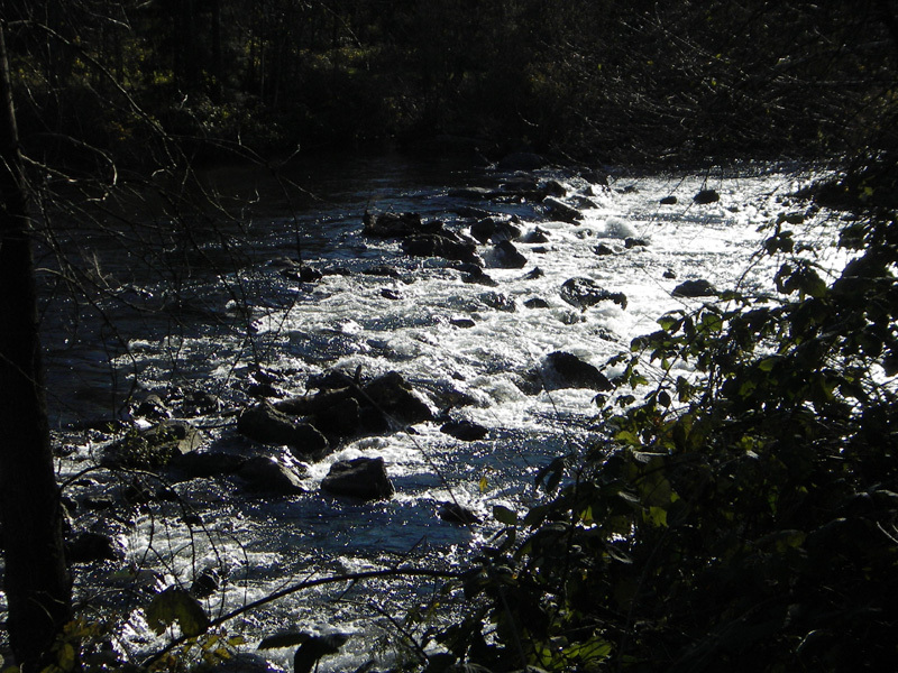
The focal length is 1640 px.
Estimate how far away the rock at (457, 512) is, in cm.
1287.3
